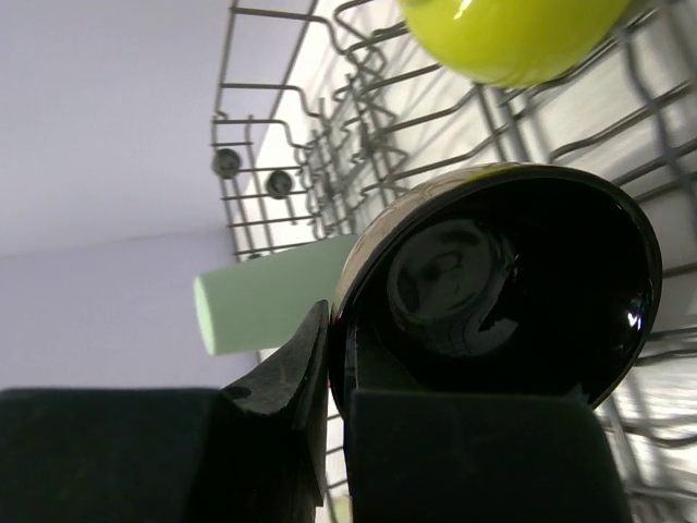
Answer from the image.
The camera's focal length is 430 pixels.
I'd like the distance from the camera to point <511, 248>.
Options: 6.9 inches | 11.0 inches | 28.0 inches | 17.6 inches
6.9 inches

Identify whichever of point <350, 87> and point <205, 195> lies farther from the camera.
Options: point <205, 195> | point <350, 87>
point <205, 195>

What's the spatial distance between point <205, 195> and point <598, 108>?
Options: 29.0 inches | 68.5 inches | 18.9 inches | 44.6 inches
29.0 inches

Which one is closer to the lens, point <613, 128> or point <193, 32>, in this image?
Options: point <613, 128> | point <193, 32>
point <613, 128>

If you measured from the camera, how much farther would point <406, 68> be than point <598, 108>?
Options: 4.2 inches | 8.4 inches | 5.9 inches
4.2 inches

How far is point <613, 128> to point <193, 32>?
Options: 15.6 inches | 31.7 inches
15.6 inches

